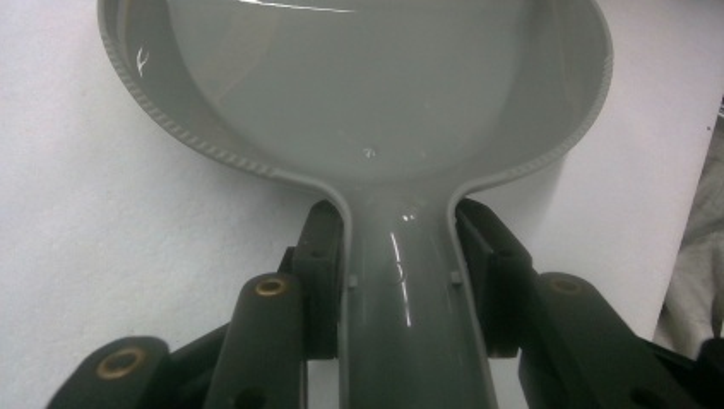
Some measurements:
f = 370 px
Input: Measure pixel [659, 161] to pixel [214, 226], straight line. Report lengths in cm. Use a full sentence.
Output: The direct distance between pixel [659, 161] and pixel [214, 226] works out to 20.5 cm.
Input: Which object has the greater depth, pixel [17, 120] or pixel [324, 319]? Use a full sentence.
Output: Of pixel [17, 120] and pixel [324, 319], the camera is farther from pixel [17, 120].
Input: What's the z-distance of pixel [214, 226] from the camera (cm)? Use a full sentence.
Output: The depth of pixel [214, 226] is 13.9 cm.
